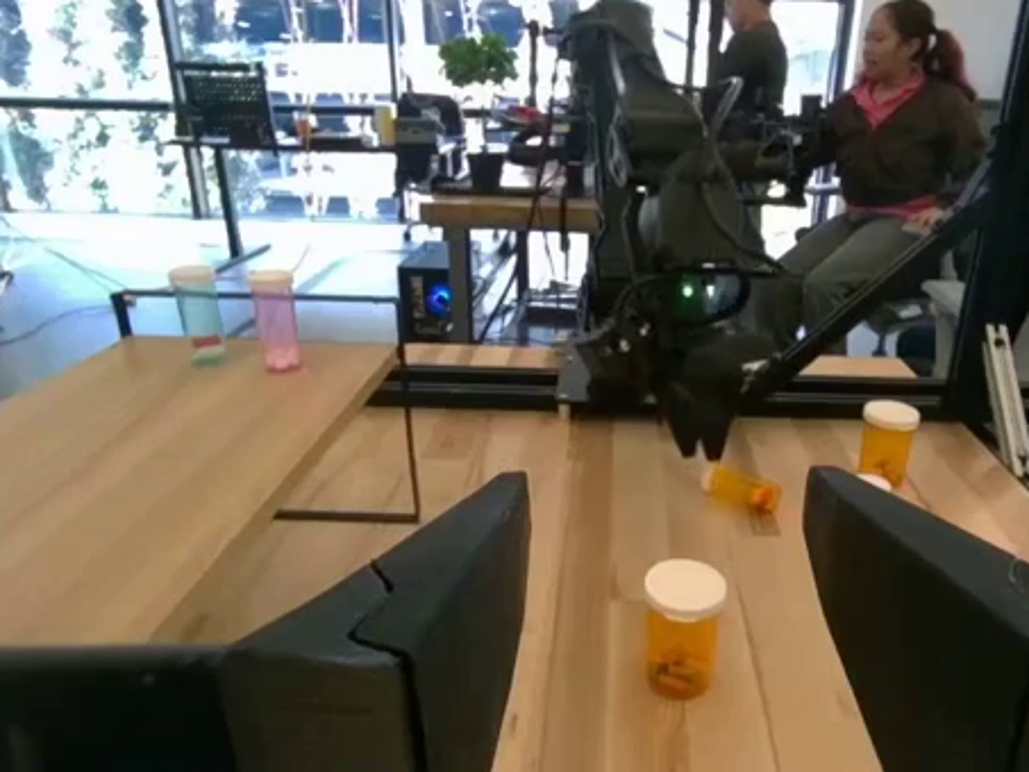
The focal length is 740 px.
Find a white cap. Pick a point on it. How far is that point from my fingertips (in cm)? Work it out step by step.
Where the fingertips would meet: pixel (666, 503), depth ≈ 11.0 cm
White cap: pixel (684, 582), depth ≈ 41.3 cm
Ahead = object depth − fingertip depth = 41.3 − 11.0 = 30.3 cm
Right of the fingertips ≈ 3.9 cm
Down from the fingertips ≈ 9.8 cm
Distance = √(ahead² + right² + down²) = √(30.3² + 3.9² + 9.8²) = 32.1 cm
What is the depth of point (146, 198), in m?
4.089
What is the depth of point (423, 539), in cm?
8.0
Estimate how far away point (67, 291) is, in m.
3.595
